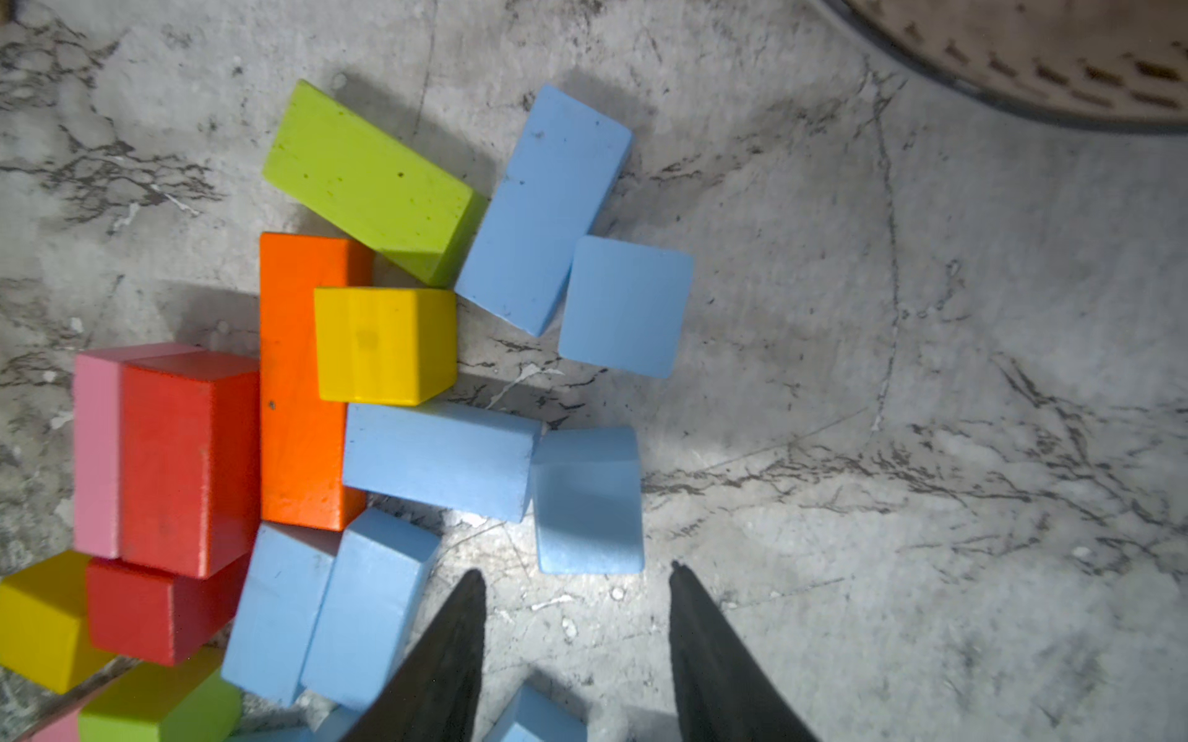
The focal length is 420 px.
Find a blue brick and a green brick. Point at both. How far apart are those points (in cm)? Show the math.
Blue brick: pixel (571, 150), depth ~ 11.6 cm
Green brick: pixel (336, 163), depth ~ 12.3 cm
Offset in the image plane ~ 7.0 cm
Depth offset = 12.3 - 11.6 = 0.7 cm
Distance = sqrt(offset in the image plane**2 + depth offset**2) = sqrt(7.0**2 + 0.7**2) = 7.0 cm
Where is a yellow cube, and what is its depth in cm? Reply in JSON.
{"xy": [385, 331], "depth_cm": 11.3}
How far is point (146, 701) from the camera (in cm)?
14.2
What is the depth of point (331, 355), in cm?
11.4
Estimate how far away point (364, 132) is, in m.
0.12
